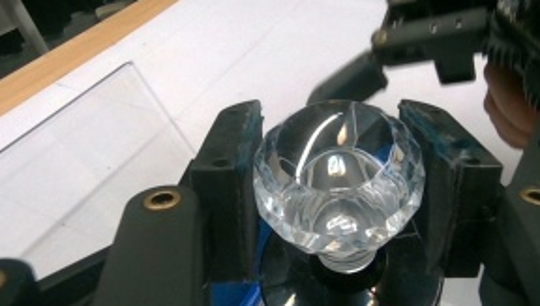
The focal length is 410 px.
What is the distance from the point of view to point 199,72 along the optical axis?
40.5 centimetres

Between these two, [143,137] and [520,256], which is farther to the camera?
[143,137]

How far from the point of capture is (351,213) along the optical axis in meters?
0.080

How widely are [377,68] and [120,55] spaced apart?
1.102ft

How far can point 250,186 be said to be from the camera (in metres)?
0.088

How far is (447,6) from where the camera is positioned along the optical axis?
179mm

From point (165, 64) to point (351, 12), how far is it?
21.4cm

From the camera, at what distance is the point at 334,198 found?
3.17 inches

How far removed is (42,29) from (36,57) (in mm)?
344

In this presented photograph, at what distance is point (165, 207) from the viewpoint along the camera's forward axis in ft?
0.255

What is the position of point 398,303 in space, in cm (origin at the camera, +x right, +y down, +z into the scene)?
(3.2, 3.7, 9.8)

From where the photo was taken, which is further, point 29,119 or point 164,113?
point 29,119

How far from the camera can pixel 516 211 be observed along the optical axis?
6.8cm

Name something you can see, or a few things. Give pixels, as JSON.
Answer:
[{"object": "faceted clear crystal knob", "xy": [338, 181]}, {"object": "stamp", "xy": [344, 254]}]

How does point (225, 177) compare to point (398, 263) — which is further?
point (398, 263)

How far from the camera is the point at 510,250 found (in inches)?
2.67

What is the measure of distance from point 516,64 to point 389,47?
53 millimetres

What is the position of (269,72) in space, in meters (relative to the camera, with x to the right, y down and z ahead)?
(0.000, -0.076, 0.391)
